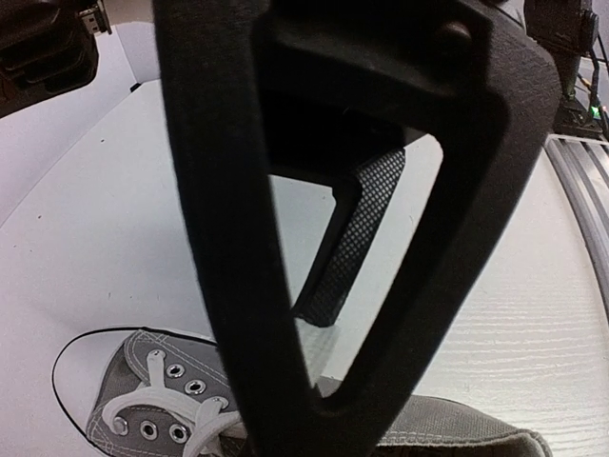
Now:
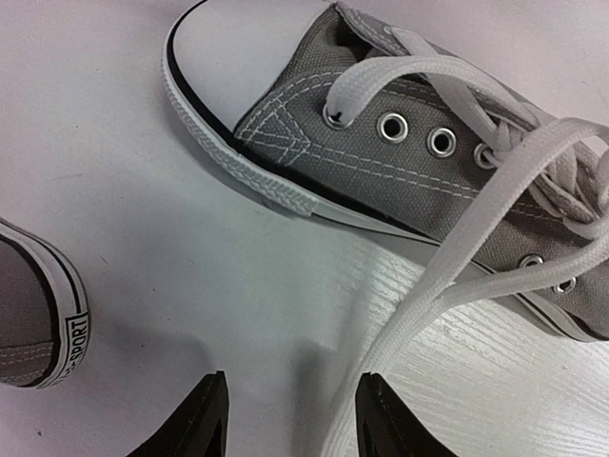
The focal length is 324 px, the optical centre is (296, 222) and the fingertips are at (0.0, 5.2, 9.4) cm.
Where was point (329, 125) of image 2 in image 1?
[116, 434]
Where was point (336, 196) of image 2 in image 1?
out of view
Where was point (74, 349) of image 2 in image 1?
out of view
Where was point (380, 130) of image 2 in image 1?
[142, 433]
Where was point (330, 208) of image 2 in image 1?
out of view
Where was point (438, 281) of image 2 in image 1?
out of view
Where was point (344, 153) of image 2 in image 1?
[129, 449]
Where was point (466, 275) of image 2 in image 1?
out of view
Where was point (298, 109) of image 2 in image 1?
[103, 425]
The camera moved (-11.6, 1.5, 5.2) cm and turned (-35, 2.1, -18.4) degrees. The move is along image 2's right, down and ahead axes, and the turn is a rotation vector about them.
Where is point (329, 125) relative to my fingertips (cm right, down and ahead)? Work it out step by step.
Same point in image 1: (116, 434)
Lens distortion: too large to triangulate
Depth by eye ~ 9.0 cm
Right of the camera = (x - centre x) * depth / focal length = (329 - 296) * 9.0 / 324 = 0.9 cm
Down from the camera = (y - centre y) * depth / focal length = (125 - 222) * 9.0 / 324 = -2.7 cm
From the fingertips = (right, down, depth) - fingertips = (0.9, -2.7, 9.0) - (0.0, 5.2, 9.4) = (0.9, -7.9, -0.4) cm
If I closed now, would that point be between the fingertips? no
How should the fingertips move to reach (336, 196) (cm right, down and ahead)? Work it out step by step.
Same point in image 1: out of view, so can't triangulate
Depth by eye ~ 10.0 cm
Right of the camera = (x - centre x) * depth / focal length = (336 - 296) * 10.0 / 324 = 1.2 cm
Down from the camera = (y - centre y) * depth / focal length = (196 - 222) * 10.0 / 324 = -0.8 cm
From the fingertips = (right, down, depth) - fingertips = (1.2, -0.8, 10.0) - (0.0, 5.2, 9.4) = (1.2, -6.0, 0.6) cm
If I closed now, would that point be between the fingertips? no
